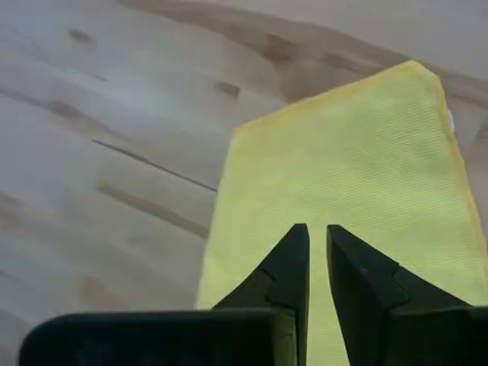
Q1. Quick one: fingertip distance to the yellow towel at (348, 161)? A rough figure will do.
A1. around 14 centimeters

